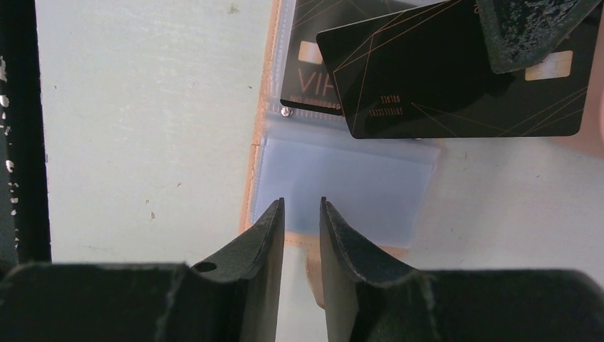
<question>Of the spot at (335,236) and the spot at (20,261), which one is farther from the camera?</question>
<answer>The spot at (20,261)</answer>
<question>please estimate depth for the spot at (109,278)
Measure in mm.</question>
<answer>Approximately 32mm</answer>
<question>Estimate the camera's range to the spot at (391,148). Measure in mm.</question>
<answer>Approximately 163mm</answer>
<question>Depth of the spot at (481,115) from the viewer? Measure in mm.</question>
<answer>Approximately 114mm</answer>
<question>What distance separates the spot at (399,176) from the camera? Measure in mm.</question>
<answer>Approximately 169mm</answer>
